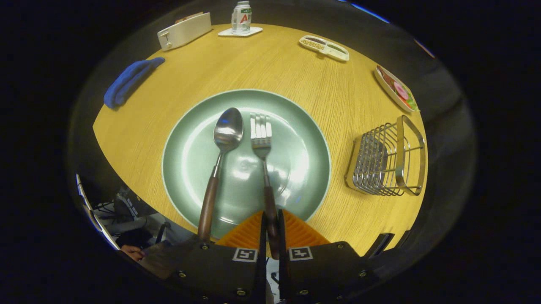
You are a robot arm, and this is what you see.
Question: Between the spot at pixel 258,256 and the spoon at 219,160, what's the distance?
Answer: Around 129 mm.

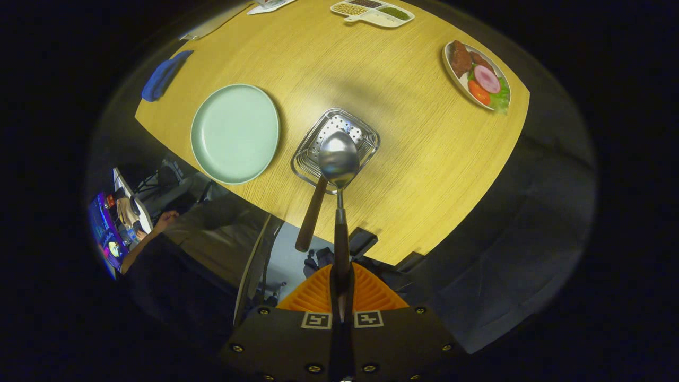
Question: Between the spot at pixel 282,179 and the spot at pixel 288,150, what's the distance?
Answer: Around 66 mm.

